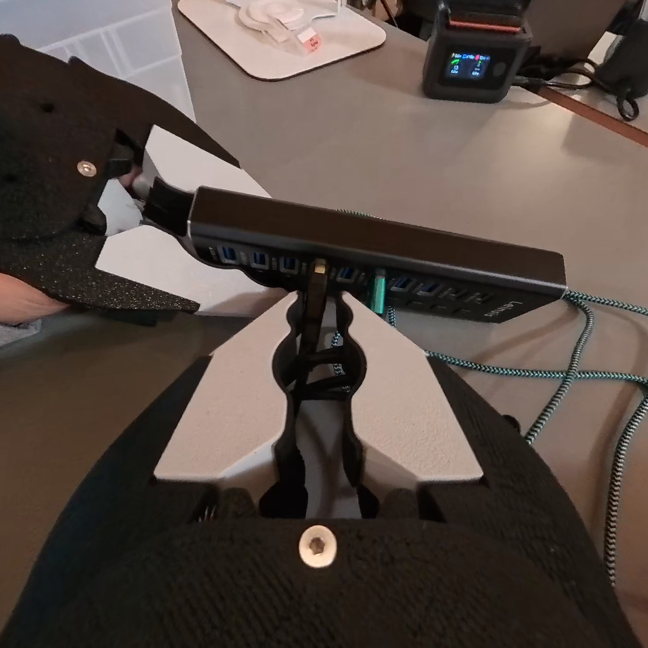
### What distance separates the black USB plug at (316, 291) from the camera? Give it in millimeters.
It's 137 mm away.

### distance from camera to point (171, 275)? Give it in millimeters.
134 mm.

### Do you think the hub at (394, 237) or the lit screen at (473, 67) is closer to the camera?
Should be the hub.

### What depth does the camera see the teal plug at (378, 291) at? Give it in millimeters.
143 mm from the camera.

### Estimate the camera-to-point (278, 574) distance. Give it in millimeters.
Roughly 47 mm from the viewpoint.

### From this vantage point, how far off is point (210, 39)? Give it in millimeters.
About 348 mm from the camera.

